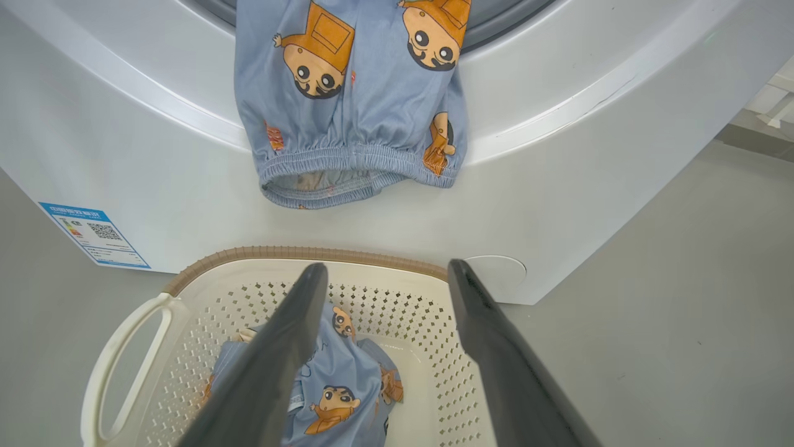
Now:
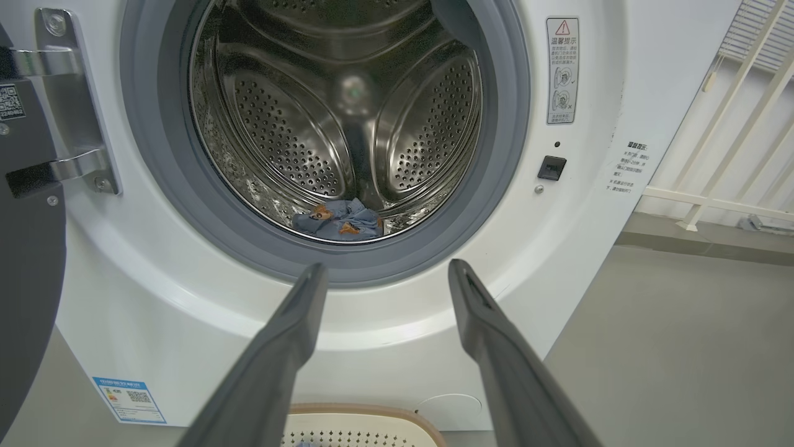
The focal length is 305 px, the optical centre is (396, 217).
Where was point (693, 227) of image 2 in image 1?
[777, 123]
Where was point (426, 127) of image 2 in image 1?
out of view
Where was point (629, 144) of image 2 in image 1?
out of view
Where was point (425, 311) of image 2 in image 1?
[484, 128]
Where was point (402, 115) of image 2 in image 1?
out of view
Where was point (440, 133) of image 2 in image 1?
out of view
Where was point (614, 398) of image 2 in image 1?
[665, 286]
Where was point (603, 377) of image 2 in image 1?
[656, 265]
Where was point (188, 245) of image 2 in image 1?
out of view
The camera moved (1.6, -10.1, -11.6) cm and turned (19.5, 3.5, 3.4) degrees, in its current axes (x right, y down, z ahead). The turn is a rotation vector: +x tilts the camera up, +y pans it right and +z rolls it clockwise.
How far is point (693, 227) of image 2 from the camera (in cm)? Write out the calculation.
Match in image 1: (777, 123)
Lens distortion: too large to triangulate
Depth ≈ 132.3 cm
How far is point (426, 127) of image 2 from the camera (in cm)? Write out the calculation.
Match in image 1: out of view, so can't triangulate
Depth ≈ 58.3 cm
